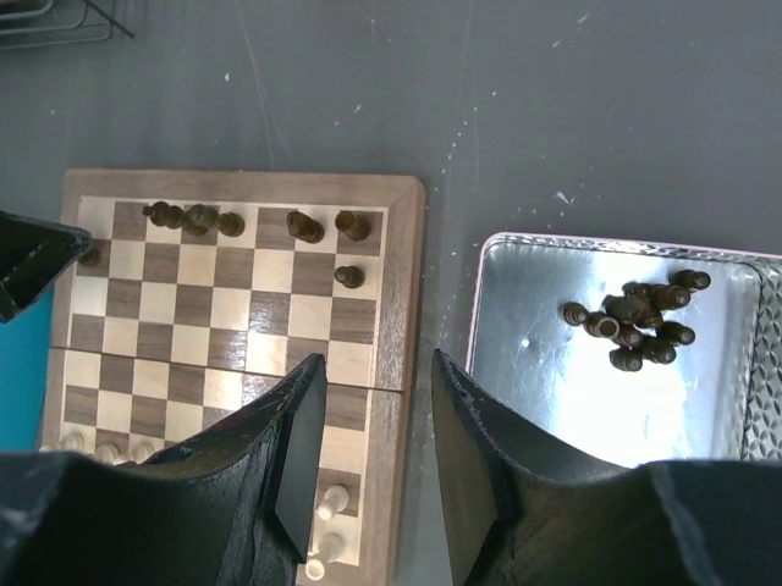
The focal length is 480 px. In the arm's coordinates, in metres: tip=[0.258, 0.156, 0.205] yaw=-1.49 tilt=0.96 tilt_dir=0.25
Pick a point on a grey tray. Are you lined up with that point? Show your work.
Grey tray: at (706, 405)
Spot straight below the gripper: (446, 345)
Error right in the picture: about 0.164 m
Error up in the picture: about -0.036 m
Picture right, in the arm's axes = (cos(yaw), sin(yaw)) = (cos(-1.49), sin(-1.49)) = (0.081, -0.997)
Picture up, in the arm's axes = (-sin(yaw), cos(yaw)) = (0.997, 0.081)
Move = error right * picture right + error up * picture up = 0.164 * (0.081, -0.997) + (-0.036) * (0.997, 0.081) = (-0.023, -0.166) m
Target = tip + move = (0.258, 0.156) + (-0.023, -0.166) = (0.235, -0.010) m
Distance to move = sqrt((-0.023)^2 + (-0.166)^2) = 0.168 m
Lined up (within 0.02 m)? 0.168 >= 0.02, so no
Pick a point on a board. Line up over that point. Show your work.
Board: at (183, 326)
Spot straight below the gripper: (446, 345)
Error right in the picture: about -0.191 m
Error up in the picture: about 0.012 m
Picture right, in the arm's axes = (cos(yaw), sin(yaw)) = (cos(-1.49), sin(-1.49)) = (0.081, -0.997)
Picture up, in the arm's axes = (-sin(yaw), cos(yaw)) = (0.997, 0.081)
Move = error right * picture right + error up * picture up = -0.191 * (0.081, -0.997) + 0.012 * (0.997, 0.081) = (-0.004, 0.191) m
Target = tip + move = (0.258, 0.156) + (-0.004, 0.191) = (0.254, 0.347) m
Distance to move = sqrt((-0.004)^2 + 0.191^2) = 0.191 m
Lined up to begin with (within 0.02 m)? 0.191 >= 0.02, so no
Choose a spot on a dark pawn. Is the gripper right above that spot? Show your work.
Dark pawn: at (306, 228)
Spot straight below the gripper: (446, 345)
Error right in the picture: about -0.083 m
Error up in the picture: about 0.075 m
Picture right, in the arm's axes = (cos(yaw), sin(yaw)) = (cos(-1.49), sin(-1.49)) = (0.081, -0.997)
Picture up, in the arm's axes = (-sin(yaw), cos(yaw)) = (0.997, 0.081)
Move = error right * picture right + error up * picture up = -0.083 * (0.081, -0.997) + 0.075 * (0.997, 0.081) = (0.068, 0.089) m
Target = tip + move = (0.258, 0.156) + (0.068, 0.089) = (0.326, 0.245) m
Distance to move = sqrt(0.068^2 + 0.089^2) = 0.112 m
Lined up (within 0.02 m)? 0.112 >= 0.02, so no
